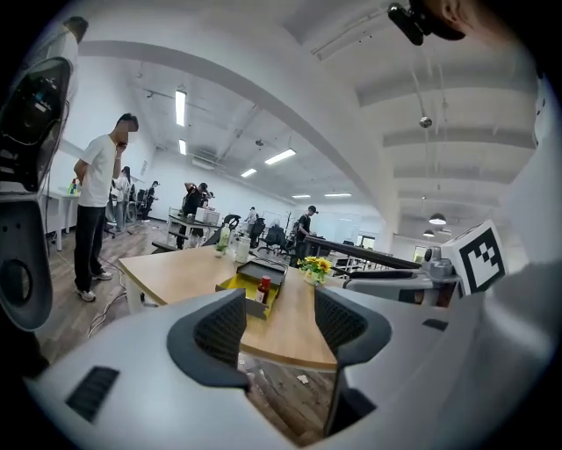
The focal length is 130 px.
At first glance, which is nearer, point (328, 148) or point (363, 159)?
point (328, 148)

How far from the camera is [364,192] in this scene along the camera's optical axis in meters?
2.492

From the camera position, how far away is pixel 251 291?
0.503 meters

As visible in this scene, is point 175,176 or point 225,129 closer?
point 225,129

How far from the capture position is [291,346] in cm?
27.0

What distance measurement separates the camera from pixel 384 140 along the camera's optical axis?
101.64 inches

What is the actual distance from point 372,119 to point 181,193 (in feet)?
21.631

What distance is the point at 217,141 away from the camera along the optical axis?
12.920ft

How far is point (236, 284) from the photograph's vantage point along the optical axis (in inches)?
20.65

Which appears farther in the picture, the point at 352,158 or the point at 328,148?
the point at 352,158

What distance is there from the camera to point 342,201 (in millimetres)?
5679

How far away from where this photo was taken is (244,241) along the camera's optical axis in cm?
82.7

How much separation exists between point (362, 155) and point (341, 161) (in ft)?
2.479

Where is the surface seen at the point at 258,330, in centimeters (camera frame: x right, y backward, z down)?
(-6.4, -30.5, 29.3)

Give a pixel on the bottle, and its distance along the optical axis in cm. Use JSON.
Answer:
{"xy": [264, 289], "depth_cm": 42.5}

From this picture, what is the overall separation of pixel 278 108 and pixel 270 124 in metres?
2.478

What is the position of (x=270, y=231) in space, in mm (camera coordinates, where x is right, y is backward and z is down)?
(-415, -5056, 264)

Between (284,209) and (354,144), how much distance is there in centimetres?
485.3
